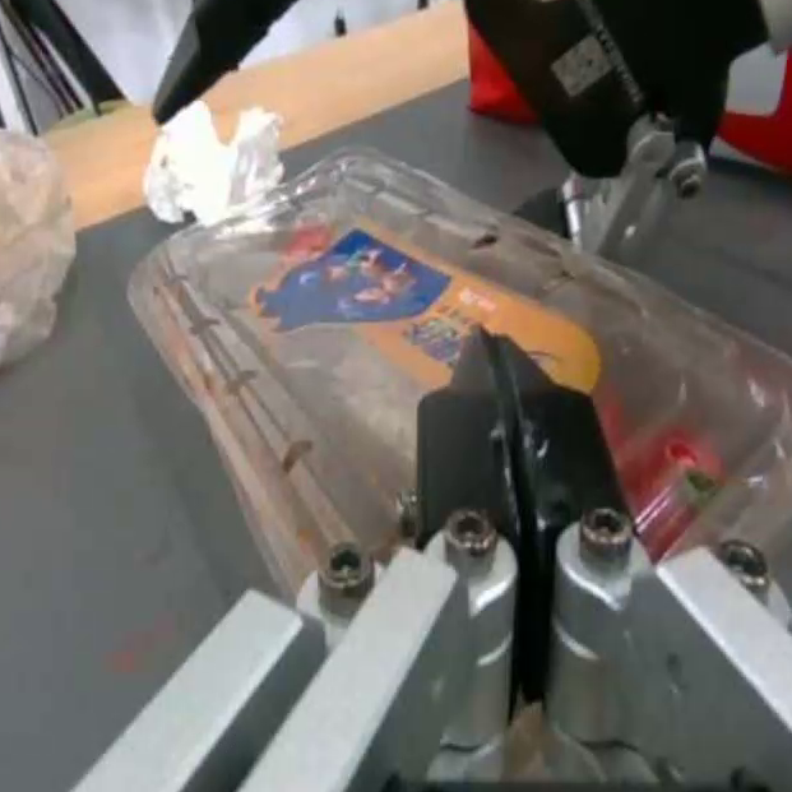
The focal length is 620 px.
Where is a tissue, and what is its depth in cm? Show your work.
Location: (199, 176)
Endpoints: (149, 162), (281, 162)
Apparent size = 281 - 149 = 132 px
Actual size ~ 6.8 cm
Distance = focal length * actual size / apparent size = 620 * 6.8 / 132 = 31.9 cm
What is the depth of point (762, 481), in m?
0.17
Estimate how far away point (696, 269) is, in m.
0.23
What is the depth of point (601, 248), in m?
0.18
